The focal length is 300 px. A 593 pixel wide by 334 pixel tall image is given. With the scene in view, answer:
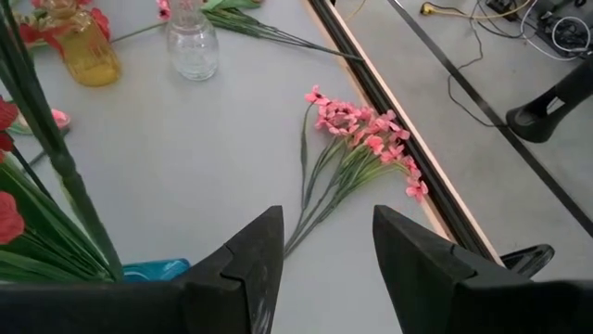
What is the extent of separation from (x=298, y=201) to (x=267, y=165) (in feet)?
0.21

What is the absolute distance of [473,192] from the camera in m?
1.46

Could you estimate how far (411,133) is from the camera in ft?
1.46

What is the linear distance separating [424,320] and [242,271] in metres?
0.04

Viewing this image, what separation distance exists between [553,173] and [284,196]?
1.84 m

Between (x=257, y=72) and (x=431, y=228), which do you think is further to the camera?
(x=257, y=72)

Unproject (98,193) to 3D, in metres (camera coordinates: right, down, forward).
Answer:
(-0.238, 0.029, 0.351)

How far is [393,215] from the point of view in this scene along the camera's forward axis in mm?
95

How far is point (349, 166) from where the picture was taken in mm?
410

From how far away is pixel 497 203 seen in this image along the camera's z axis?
1447 millimetres

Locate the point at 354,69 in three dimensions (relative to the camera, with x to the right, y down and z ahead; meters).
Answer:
(0.093, -0.170, 0.511)

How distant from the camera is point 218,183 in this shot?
0.38 meters

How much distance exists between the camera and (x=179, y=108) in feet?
1.40

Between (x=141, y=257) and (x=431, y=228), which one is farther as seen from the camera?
(x=431, y=228)

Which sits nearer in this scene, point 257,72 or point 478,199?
point 257,72

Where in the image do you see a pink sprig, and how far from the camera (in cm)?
(360,147), 42.1 cm

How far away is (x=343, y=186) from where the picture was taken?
0.40 m

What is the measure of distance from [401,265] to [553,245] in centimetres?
175.4
